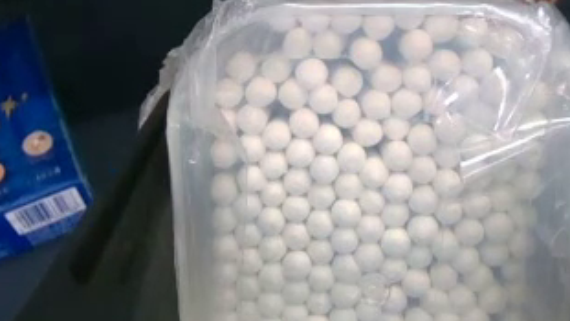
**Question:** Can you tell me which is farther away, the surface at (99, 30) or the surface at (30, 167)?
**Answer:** The surface at (99, 30)

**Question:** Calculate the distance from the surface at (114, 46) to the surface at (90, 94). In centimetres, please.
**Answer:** 4.9 centimeters

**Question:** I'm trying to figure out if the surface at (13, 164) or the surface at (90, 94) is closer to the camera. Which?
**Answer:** The surface at (13, 164)

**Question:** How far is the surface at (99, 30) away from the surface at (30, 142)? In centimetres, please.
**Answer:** 15.8 centimeters

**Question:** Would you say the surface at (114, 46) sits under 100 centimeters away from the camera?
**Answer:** Yep

